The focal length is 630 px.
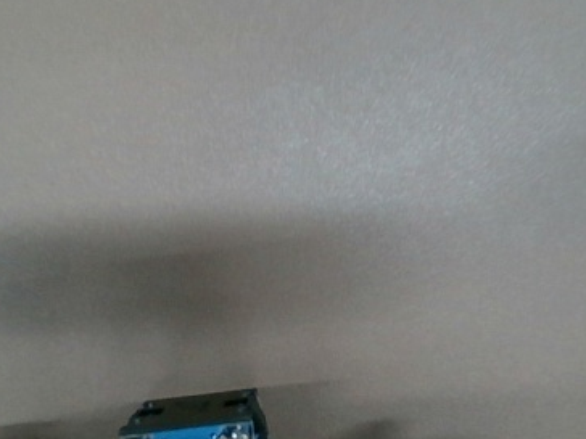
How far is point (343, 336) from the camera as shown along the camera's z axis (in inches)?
6.89

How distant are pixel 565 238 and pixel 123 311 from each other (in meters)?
0.126

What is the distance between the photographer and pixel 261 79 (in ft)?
0.568

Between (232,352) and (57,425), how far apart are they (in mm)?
54

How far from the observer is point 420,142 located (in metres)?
0.174

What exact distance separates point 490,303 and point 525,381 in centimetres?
2.5

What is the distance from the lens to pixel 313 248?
17.4 centimetres

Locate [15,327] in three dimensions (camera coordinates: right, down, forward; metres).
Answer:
(-0.078, 0.030, 0.174)

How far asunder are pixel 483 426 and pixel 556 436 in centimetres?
2.1

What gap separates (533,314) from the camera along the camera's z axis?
0.175 m

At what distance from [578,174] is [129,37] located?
0.429 feet

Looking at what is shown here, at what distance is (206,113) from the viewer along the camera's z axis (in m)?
0.173

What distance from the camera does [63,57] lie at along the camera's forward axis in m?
0.172

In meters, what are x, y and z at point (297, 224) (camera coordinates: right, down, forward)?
(0.001, 0.001, 0.174)

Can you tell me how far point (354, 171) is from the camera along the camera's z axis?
17.4 centimetres

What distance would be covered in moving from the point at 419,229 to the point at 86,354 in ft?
0.328

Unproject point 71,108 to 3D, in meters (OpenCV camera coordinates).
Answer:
(-0.061, -0.031, 0.173)

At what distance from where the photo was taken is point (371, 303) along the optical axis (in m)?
0.175
